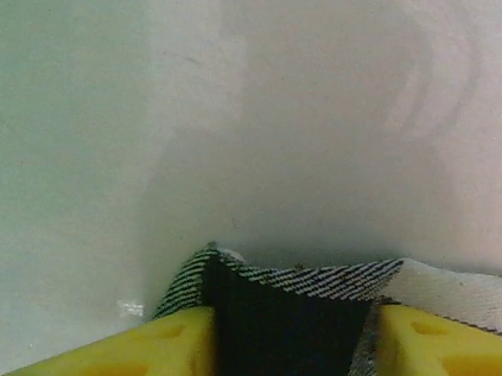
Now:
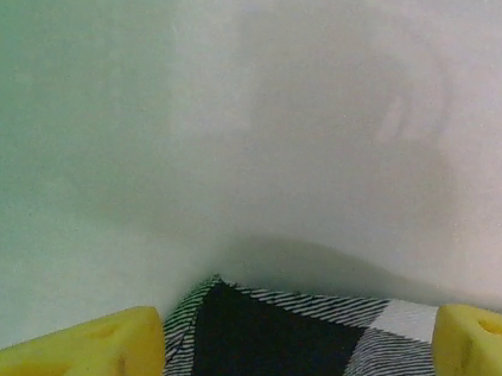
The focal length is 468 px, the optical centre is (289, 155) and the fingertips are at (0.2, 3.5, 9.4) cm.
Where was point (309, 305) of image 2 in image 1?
[315, 281]
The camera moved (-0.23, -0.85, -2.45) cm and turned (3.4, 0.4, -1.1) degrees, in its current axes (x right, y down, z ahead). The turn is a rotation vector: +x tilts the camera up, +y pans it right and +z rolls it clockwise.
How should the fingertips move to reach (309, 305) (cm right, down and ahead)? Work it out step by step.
In image 1: (315, 281)
Lens distortion: small
With the camera's turn undone = (315, 281) rotated by (-3.4, -0.4, 1.1) degrees = (309, 312)
Parallax in y = 312 - 305 = 7 px, too small to triangulate
Depth ≈ 11.5 cm
Right of the camera = (x - centre x) * depth / focal length = (309 - 289) * 11.5 / 468 = 0.5 cm
Down from the camera = (y - centre y) * depth / focal length = (305 - 155) * 11.5 / 468 = 3.7 cm
From the fingertips = (right, down, depth) - fingertips = (0.5, 3.7, 11.5) - (0.2, 3.5, 9.4) = (0.3, 0.2, 2.1) cm
Between the fingers? no
